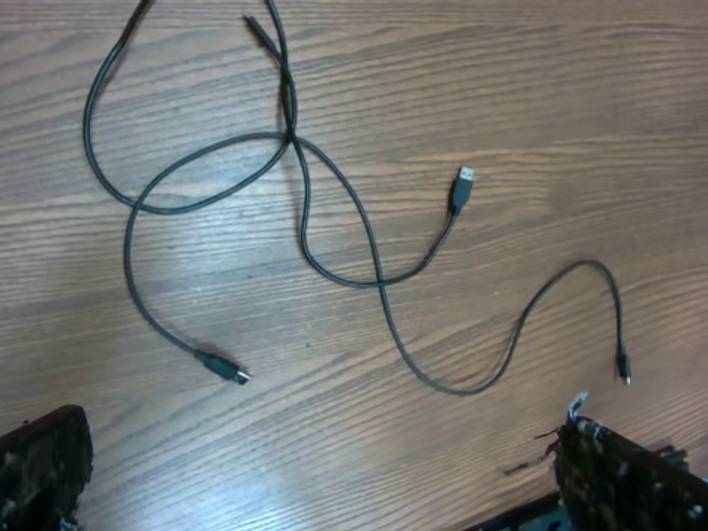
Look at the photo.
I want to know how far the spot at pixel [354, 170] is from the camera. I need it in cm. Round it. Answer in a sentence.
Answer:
The camera sees the spot at pixel [354, 170] at a depth of 43 cm.
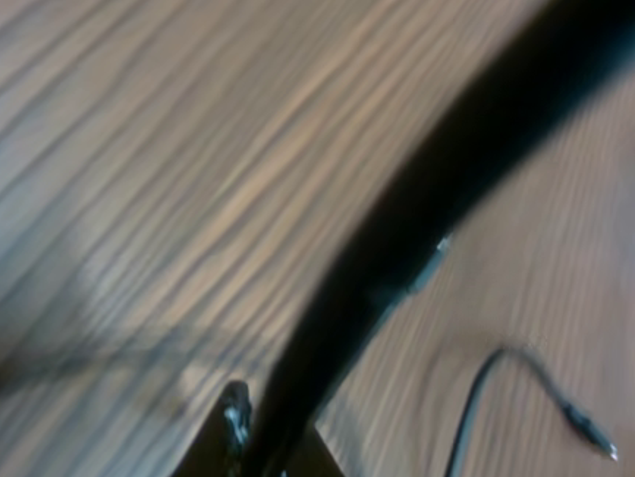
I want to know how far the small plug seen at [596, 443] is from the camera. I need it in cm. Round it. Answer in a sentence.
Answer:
The camera sees the small plug seen at [596, 443] at a depth of 30 cm.
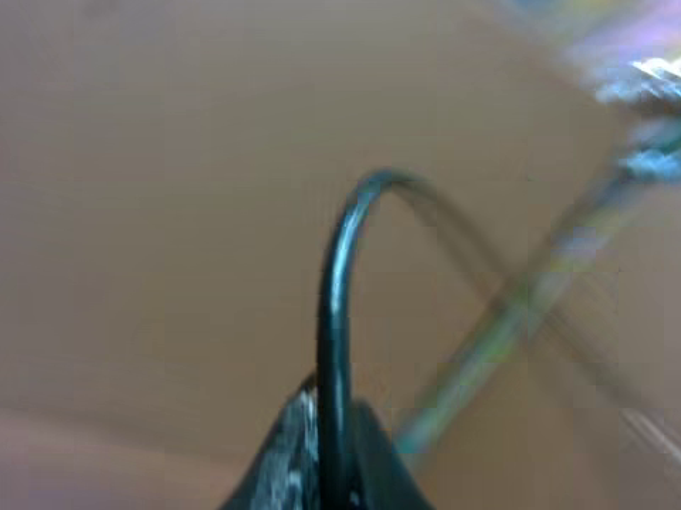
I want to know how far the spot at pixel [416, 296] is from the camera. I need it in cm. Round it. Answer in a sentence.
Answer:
The camera sees the spot at pixel [416, 296] at a depth of 66 cm.
